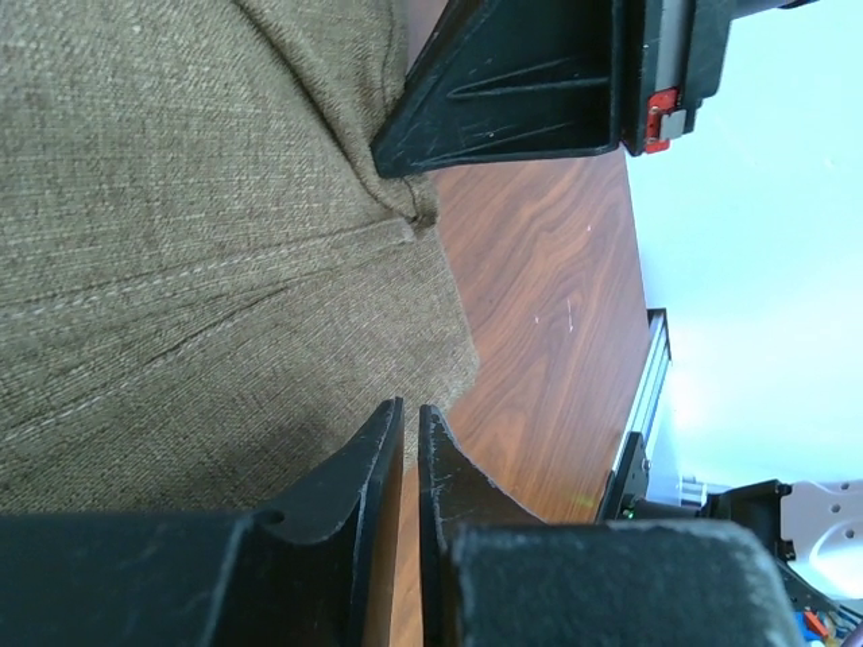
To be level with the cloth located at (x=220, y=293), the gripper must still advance 1.4 cm.
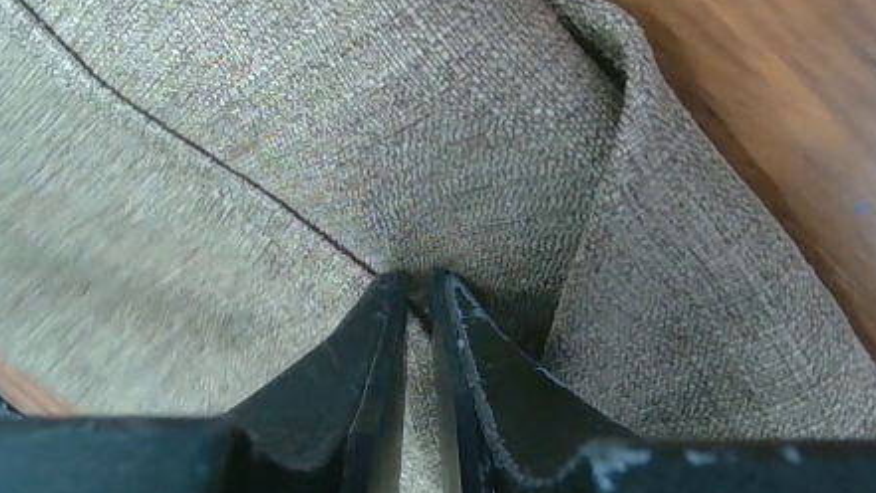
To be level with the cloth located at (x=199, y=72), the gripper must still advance 1.6 cm.
